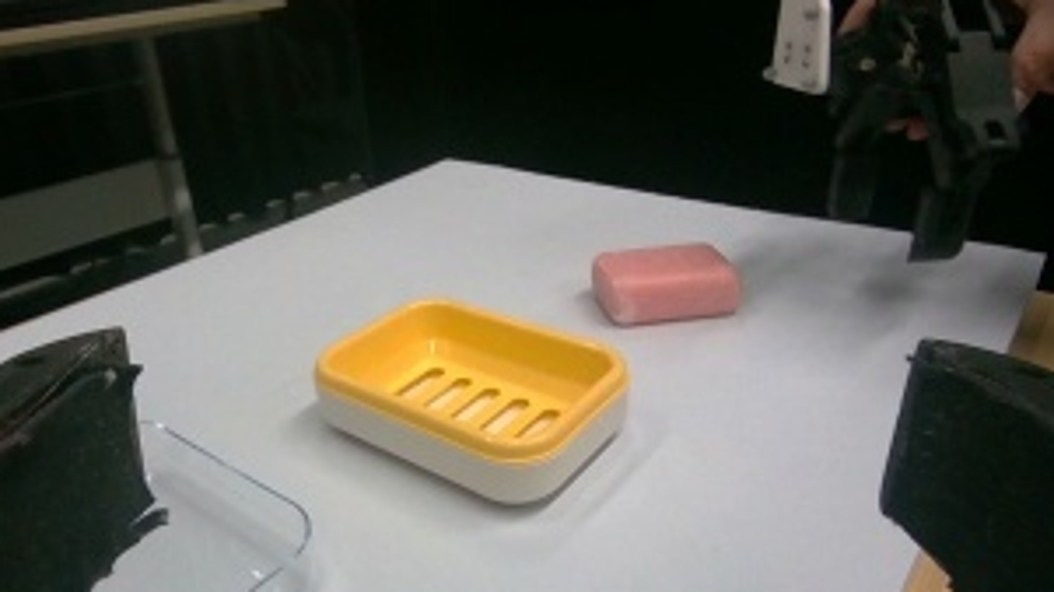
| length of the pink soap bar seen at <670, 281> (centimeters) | 7.8 |
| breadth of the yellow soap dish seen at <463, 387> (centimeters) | 13.7 |
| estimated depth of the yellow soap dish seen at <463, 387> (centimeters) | 38.0 |
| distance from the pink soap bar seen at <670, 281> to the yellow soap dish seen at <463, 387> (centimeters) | 14.0 |
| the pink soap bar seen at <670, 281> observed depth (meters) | 0.430 |
